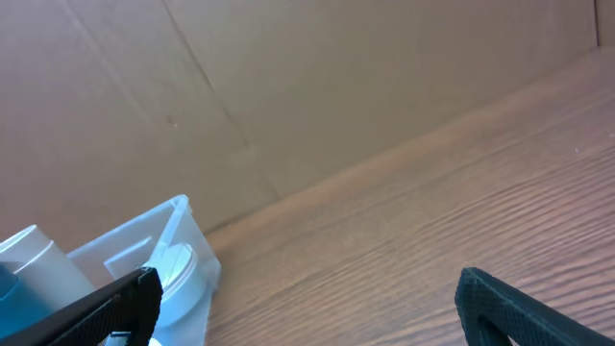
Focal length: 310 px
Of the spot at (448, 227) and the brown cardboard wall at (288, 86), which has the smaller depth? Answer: Of the spot at (448, 227) and the brown cardboard wall at (288, 86), the lower depth value goes to the spot at (448, 227).
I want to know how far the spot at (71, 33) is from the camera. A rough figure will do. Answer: In this image, the depth of the spot at (71, 33) is roughly 51 centimeters.
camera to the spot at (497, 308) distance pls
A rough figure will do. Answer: Along the camera's viewing axis, the spot at (497, 308) is 8 centimeters out.
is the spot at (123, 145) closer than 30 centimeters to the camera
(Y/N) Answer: N.
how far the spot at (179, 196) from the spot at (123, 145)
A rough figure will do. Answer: The 3D distance between the spot at (179, 196) and the spot at (123, 145) comes to 19 centimeters.
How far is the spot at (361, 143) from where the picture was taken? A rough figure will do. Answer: Seen from the camera, the spot at (361, 143) lies at a depth of 62 centimeters.
